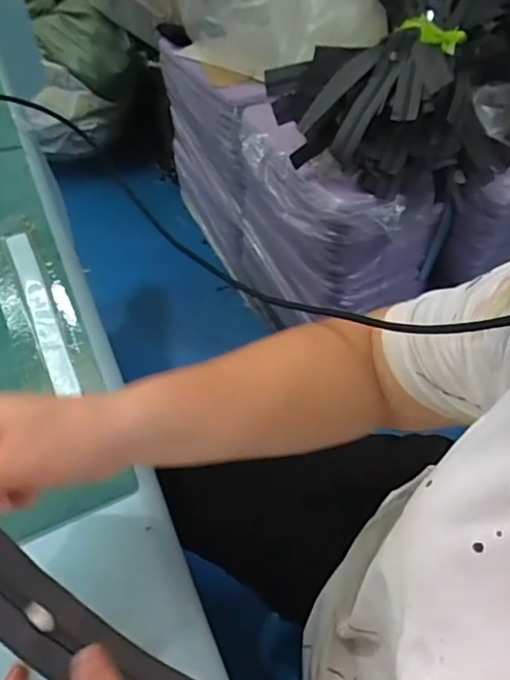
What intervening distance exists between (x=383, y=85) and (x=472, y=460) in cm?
72.0

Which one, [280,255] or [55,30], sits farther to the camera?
[55,30]

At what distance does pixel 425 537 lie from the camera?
0.277 meters

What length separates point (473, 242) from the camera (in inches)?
39.52

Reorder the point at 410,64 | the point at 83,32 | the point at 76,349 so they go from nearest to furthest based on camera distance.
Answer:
1. the point at 76,349
2. the point at 410,64
3. the point at 83,32

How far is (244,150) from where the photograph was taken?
105.2 centimetres

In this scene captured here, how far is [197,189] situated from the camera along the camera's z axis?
139.3 cm

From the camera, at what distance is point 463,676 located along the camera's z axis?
24.1cm

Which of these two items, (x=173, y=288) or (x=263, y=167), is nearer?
(x=263, y=167)

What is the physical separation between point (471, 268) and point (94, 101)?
3.373 feet

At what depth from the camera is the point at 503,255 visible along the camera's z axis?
43.24 inches

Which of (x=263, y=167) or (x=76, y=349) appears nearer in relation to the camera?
(x=76, y=349)

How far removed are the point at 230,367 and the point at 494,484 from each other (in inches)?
7.28

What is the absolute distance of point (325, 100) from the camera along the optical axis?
0.849 metres

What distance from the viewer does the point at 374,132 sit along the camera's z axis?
83.9 centimetres

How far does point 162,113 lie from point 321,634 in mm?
1376

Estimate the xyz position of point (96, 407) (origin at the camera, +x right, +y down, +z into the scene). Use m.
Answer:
(-0.095, 0.041, 0.334)

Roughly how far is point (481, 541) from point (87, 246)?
1.265 metres

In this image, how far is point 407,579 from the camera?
28.2 cm

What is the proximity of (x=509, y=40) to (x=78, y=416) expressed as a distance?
94.4 centimetres

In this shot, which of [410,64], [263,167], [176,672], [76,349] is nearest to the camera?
[176,672]

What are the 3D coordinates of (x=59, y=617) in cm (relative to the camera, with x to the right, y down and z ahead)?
(-11.3, 16.2, 32.2)

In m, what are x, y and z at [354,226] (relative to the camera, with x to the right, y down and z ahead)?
(0.170, -0.192, 0.916)
